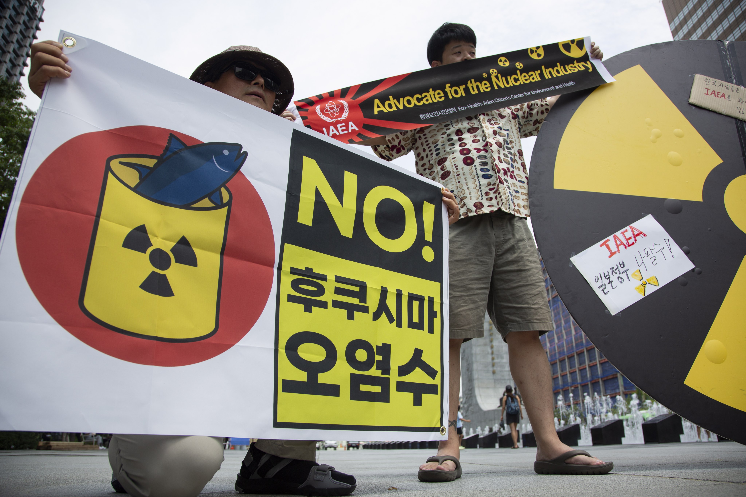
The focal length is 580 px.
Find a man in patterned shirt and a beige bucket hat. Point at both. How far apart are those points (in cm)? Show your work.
Man in patterned shirt: at (490, 246), depth ≈ 192.2 cm
Beige bucket hat: at (251, 57), depth ≈ 172.7 cm
Difference in the image plane ≈ 94.6 cm
Depth difference = 192.2 − 172.7 = 19.5 cm
Straight-line distance = √(difference in the image plane² + depth difference²) = √(94.6² + 19.5²) = 96.6 cm
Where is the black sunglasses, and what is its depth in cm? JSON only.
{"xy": [253, 74], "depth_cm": 174.3}
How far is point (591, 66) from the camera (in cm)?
214.1
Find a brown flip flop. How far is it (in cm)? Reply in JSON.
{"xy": [571, 468], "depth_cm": 163.6}
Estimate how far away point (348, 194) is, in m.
1.634
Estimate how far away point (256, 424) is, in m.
1.287
